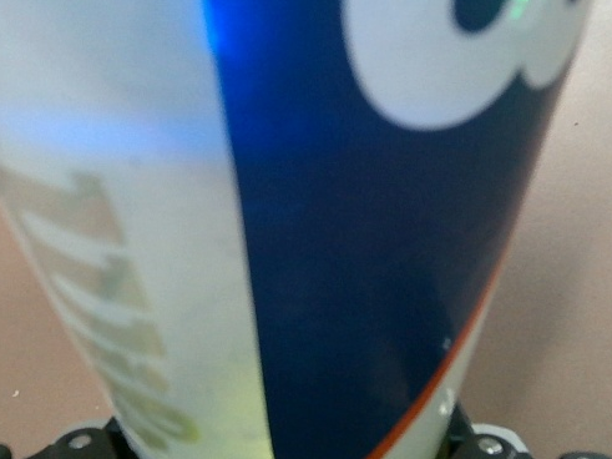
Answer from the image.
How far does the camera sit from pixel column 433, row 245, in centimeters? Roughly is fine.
6 centimeters

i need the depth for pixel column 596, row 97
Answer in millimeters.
380 millimeters

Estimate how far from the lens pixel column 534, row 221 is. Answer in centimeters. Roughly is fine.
27 centimeters

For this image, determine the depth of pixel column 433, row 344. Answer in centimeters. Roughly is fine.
7 centimeters

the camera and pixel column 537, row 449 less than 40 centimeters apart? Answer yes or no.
yes

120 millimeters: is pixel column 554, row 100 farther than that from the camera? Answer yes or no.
yes

